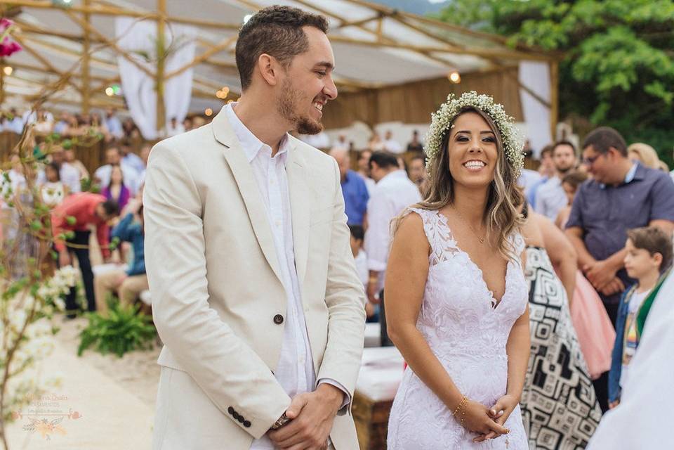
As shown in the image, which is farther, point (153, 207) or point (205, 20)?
point (205, 20)

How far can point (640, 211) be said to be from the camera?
529cm

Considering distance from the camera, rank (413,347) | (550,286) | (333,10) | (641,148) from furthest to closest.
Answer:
(333,10) > (641,148) > (550,286) > (413,347)

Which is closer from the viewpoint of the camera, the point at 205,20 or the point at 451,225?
the point at 451,225

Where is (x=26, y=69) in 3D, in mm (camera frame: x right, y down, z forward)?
(-8349, -4179, 19984)

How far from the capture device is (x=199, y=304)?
1909 millimetres

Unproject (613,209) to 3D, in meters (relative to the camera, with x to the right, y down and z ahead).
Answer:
(2.00, -0.11, 5.38)

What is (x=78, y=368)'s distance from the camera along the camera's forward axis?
696 centimetres

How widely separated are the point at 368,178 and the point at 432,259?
26.2ft

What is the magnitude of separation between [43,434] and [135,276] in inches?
236

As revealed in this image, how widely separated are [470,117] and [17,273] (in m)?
9.30

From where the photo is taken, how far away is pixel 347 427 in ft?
7.16

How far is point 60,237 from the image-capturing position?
10.4 ft

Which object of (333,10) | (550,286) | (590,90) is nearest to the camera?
(550,286)

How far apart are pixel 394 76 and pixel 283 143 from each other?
17.7 metres

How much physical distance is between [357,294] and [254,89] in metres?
0.70

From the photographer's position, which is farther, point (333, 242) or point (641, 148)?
point (641, 148)

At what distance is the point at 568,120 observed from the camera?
19.0 meters

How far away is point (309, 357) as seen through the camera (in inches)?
82.7

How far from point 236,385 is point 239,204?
488mm

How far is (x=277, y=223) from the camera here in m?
2.12

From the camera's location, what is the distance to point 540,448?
12.8 feet

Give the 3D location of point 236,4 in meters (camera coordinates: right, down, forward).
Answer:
(-1.91, -4.20, 14.19)
